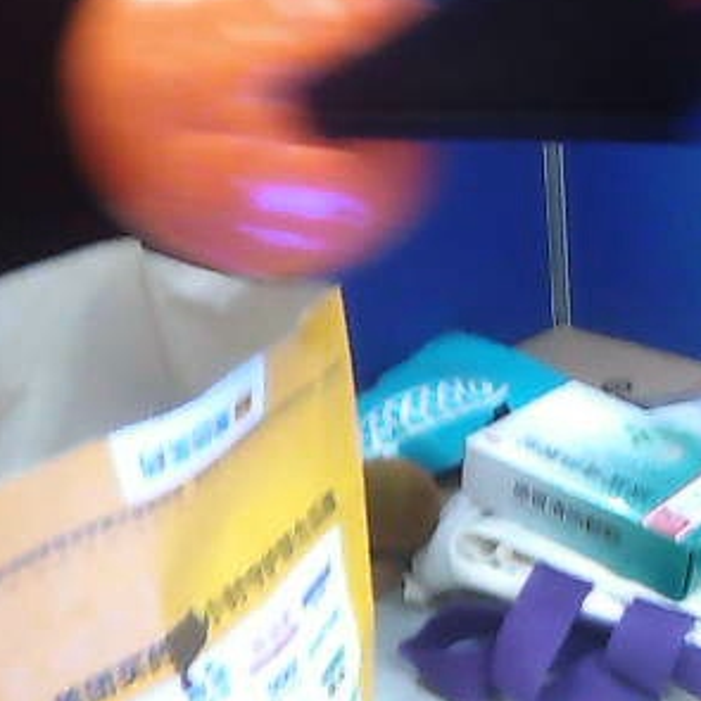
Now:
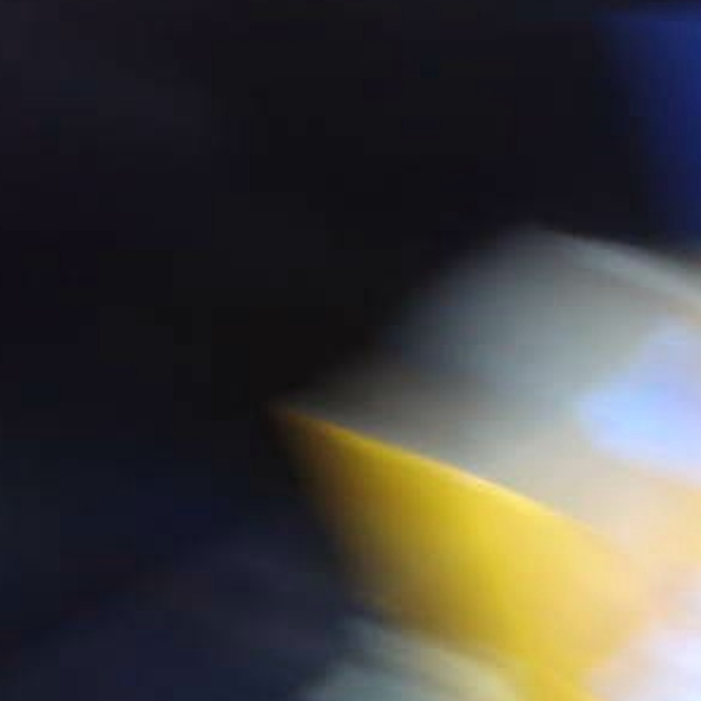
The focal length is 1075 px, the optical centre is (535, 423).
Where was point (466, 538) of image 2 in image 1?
out of view
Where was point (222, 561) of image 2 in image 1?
out of view
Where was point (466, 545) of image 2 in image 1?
out of view
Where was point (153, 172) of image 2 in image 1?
out of view
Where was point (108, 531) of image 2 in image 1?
out of view
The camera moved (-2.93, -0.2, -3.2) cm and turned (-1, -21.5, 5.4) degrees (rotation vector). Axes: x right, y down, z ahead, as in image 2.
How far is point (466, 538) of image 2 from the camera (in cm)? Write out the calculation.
In image 1: out of view, so can't triangulate
Depth ≈ 32.5 cm
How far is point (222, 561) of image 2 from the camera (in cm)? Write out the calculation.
In image 1: out of view, so can't triangulate
Depth ≈ 51.9 cm
